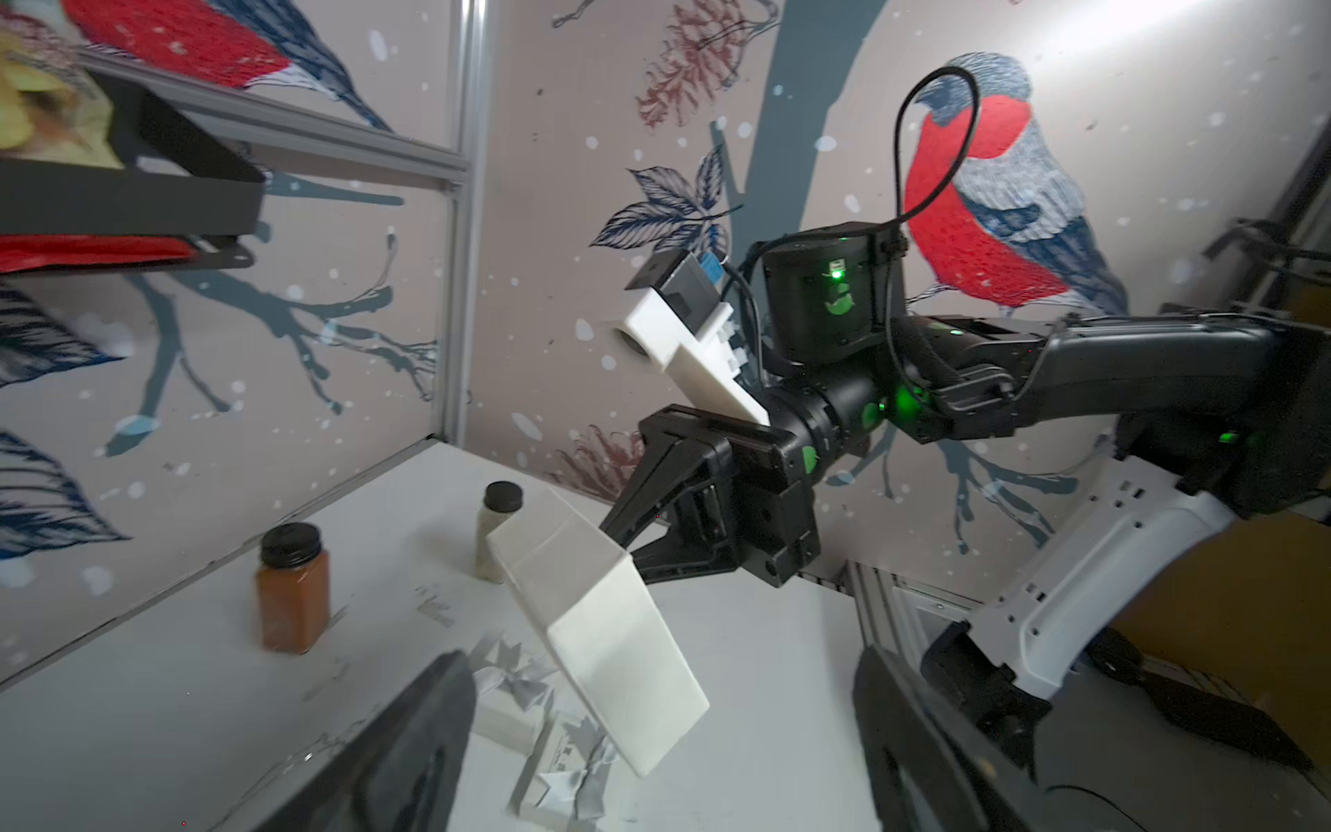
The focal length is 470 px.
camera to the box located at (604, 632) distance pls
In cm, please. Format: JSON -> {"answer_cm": 14}
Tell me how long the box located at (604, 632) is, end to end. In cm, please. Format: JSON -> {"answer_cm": 10}
